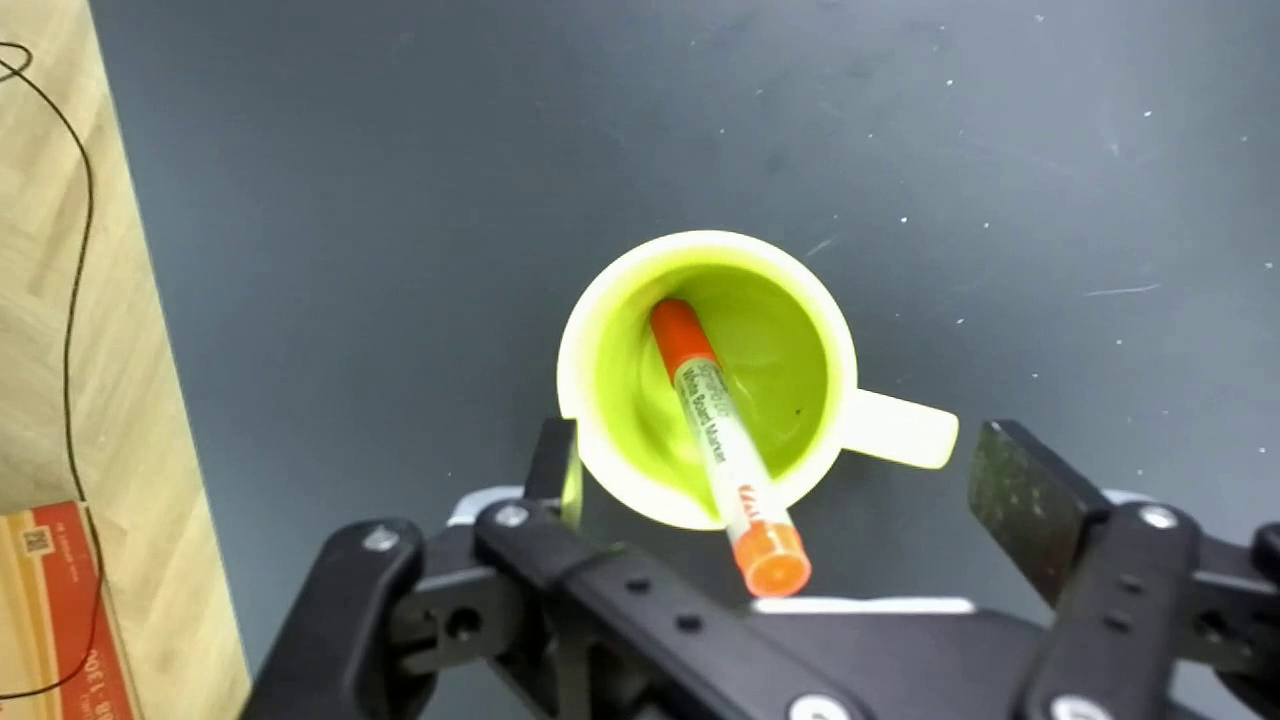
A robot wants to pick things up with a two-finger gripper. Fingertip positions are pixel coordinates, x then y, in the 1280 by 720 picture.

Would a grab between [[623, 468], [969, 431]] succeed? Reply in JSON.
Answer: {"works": false, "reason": "slips"}

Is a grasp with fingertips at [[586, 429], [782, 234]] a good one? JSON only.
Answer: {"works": true}

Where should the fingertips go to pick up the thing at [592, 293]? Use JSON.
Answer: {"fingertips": [[686, 580], [896, 313]]}

